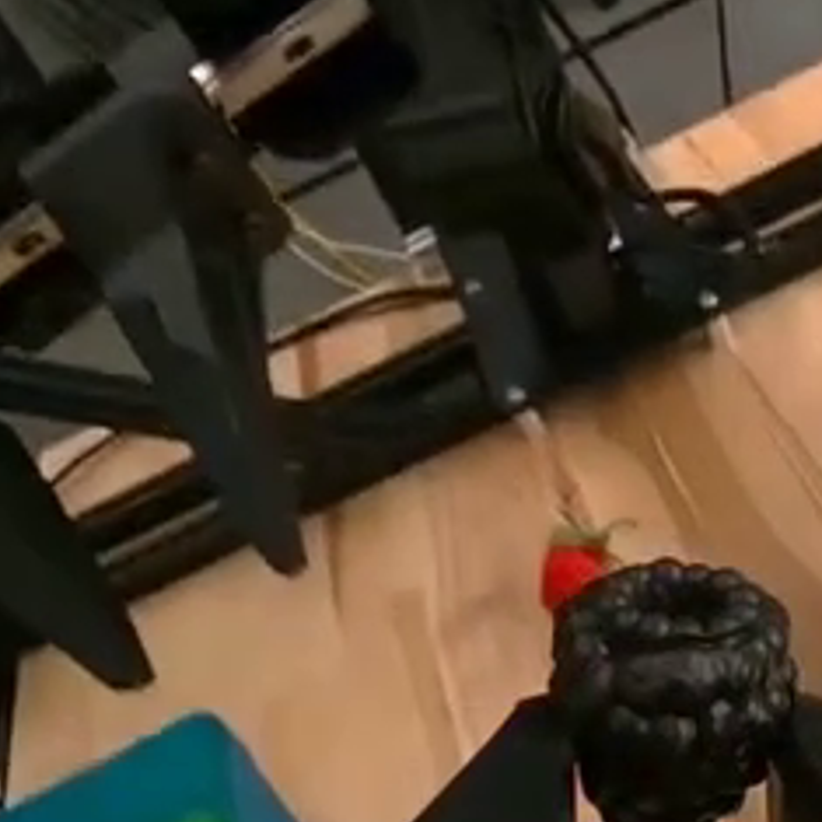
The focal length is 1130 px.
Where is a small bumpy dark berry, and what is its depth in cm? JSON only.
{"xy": [666, 694], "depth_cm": 9.8}
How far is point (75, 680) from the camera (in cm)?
58.7
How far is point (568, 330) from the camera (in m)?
0.58
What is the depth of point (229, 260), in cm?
21.4
